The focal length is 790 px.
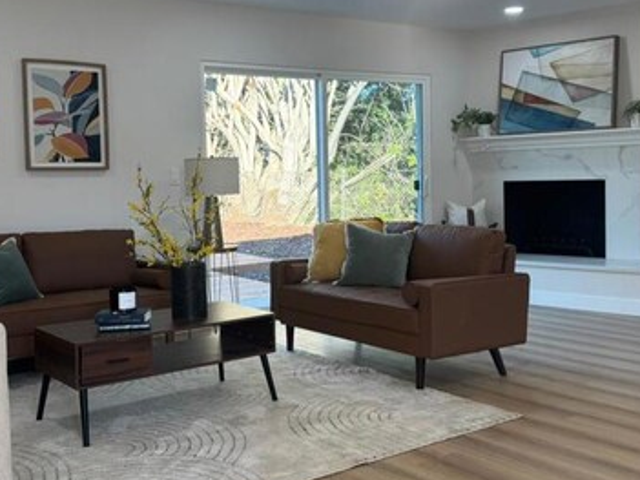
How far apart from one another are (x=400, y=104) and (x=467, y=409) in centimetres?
426

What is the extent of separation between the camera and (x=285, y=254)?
277 inches

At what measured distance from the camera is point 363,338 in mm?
4715

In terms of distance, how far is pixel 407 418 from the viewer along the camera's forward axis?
3956 mm

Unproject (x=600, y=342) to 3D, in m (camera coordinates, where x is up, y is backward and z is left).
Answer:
(-0.70, -5.67, -1.94)

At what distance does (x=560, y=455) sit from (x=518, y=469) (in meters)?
0.27

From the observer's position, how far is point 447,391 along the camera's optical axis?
4447mm

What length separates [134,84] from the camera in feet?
19.3

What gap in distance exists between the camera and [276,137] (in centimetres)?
688

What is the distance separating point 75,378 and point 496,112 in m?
5.64

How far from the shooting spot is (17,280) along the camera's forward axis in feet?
15.2

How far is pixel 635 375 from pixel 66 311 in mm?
3341

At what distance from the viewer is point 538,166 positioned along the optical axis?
778cm

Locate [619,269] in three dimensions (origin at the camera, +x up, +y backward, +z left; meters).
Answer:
(-0.23, -6.70, -2.44)

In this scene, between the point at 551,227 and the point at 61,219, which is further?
the point at 551,227

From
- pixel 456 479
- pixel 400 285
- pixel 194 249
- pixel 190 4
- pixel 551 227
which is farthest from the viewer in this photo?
pixel 551 227

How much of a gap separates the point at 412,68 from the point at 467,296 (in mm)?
3822

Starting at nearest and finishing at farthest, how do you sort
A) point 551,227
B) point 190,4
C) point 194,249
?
point 194,249 < point 190,4 < point 551,227

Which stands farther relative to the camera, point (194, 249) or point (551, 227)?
point (551, 227)

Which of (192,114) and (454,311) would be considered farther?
(192,114)

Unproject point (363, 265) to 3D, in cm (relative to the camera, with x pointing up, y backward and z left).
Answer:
(-16, -510, -27)

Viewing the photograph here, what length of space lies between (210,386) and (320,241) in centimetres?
133

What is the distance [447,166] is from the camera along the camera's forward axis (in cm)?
811
